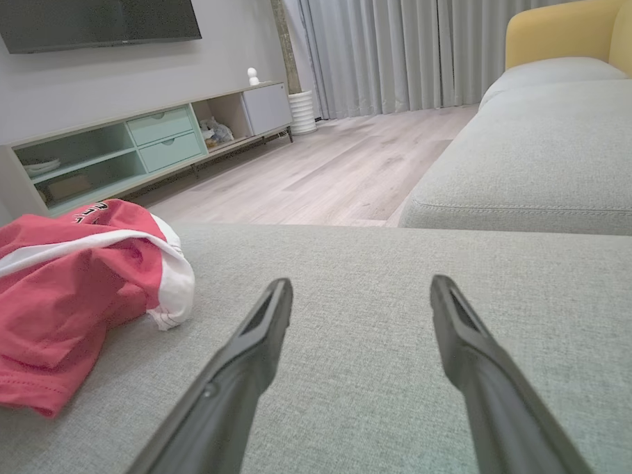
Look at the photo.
In camera coordinates, the low TV cabinet near (119, 150) has a depth of 207 centimetres.
The distance from the camera to the garment near (49, 296) is 24 centimetres.
Relative to the camera, the spot at pixel (261, 86) sits at a depth of 274 centimetres.
Ranking the spot at pixel (238, 122) and the spot at pixel (62, 15) by depth, the farther comes out as the spot at pixel (238, 122).
The range from the camera to the spot at pixel (80, 113) is 211 centimetres.
Between the spot at pixel (480, 64) and the spot at pixel (182, 128), the greater distance from the camera belongs to the spot at pixel (480, 64).
The spot at pixel (359, 48) lies at roughly 348 centimetres from the camera.
